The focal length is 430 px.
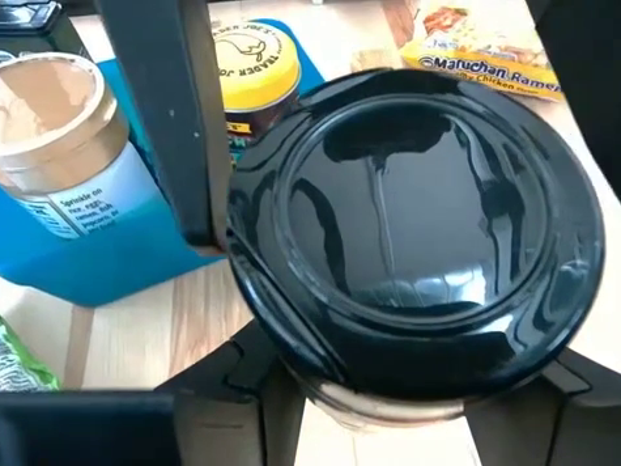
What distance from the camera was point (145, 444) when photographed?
0.121 ft

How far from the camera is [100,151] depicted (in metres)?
0.18

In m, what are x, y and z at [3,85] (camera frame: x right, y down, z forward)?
(-0.125, -0.060, 0.181)

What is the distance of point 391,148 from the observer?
0.05 metres

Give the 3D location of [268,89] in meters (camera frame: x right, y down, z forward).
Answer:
(-0.017, -0.060, 0.179)

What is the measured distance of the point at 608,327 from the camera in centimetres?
21.7

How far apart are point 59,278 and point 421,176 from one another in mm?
212

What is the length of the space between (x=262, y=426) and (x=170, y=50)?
0.176 feet

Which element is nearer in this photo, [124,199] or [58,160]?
[58,160]

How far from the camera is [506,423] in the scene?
7.1cm

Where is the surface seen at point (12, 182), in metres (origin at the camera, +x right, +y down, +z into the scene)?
(-0.116, -0.020, 0.173)

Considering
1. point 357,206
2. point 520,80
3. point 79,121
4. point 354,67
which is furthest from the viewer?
point 354,67

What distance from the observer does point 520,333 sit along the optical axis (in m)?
0.04

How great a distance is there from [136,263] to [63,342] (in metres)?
0.06

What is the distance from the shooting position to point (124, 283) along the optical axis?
9.32 inches

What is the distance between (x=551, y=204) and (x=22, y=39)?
31.3 cm

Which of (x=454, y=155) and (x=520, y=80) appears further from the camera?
(x=520, y=80)

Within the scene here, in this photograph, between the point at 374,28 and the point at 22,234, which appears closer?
the point at 22,234

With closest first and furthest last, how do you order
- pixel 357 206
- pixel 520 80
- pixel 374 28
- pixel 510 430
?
1. pixel 357 206
2. pixel 510 430
3. pixel 520 80
4. pixel 374 28

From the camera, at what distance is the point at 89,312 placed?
0.812ft

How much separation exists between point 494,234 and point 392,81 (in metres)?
0.02

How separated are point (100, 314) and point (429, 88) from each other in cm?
24.3

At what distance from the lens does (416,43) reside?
0.32m
